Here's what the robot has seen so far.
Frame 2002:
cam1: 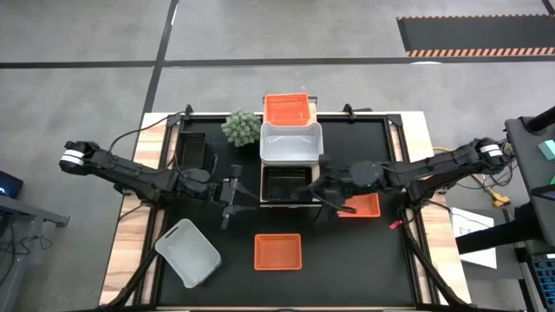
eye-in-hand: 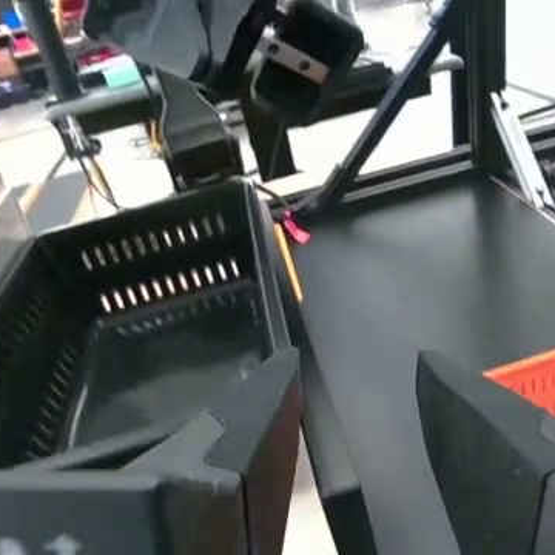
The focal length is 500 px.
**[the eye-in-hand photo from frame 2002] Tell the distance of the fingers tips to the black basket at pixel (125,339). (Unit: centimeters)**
18.4 centimeters.

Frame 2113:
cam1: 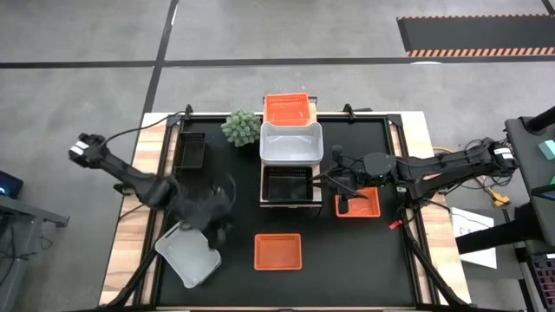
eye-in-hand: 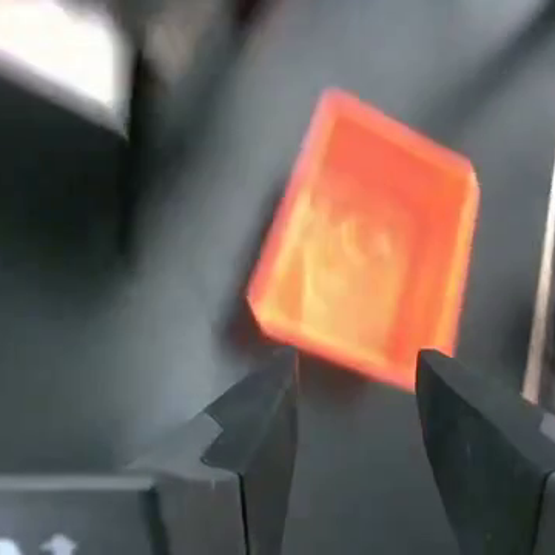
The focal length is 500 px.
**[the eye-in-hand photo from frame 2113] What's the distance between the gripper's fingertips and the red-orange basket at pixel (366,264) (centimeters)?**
The fingertips are 24.4 centimeters from the red-orange basket at pixel (366,264).

